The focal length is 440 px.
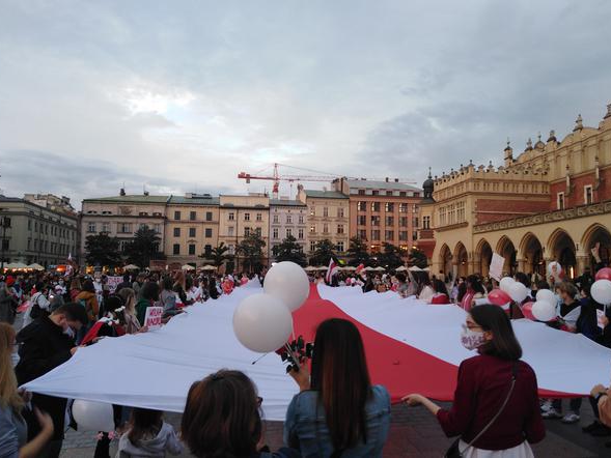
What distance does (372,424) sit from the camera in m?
2.21

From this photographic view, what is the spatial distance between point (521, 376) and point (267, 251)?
70.1 m

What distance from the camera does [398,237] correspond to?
253 ft

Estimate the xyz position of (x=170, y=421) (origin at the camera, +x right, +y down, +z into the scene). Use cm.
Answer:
(-202, 289, 663)

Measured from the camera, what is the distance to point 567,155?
3753 cm

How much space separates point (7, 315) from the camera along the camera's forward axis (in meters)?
14.7

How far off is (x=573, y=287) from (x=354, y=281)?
17432mm

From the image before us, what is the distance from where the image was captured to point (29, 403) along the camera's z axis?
3156 millimetres

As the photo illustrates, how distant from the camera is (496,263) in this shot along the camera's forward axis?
10.2 metres

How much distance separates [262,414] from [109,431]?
161cm

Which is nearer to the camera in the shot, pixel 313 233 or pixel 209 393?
pixel 209 393

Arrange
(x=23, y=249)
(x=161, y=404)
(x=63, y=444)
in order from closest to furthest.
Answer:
(x=161, y=404)
(x=63, y=444)
(x=23, y=249)

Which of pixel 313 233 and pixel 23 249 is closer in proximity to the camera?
pixel 23 249

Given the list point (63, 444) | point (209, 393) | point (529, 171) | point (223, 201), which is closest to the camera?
point (209, 393)

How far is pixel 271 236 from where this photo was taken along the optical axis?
238 feet

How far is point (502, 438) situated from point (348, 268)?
46565 millimetres

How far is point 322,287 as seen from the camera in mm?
18350

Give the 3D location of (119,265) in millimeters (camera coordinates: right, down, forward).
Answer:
(-26945, 5355, 64299)

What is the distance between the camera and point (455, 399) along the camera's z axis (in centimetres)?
262

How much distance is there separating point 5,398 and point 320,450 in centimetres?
170

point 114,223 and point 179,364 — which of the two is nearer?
point 179,364

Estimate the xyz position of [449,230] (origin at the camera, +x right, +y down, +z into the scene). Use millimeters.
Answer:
(14682, 165, 44559)

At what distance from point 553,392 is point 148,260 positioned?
6652 centimetres
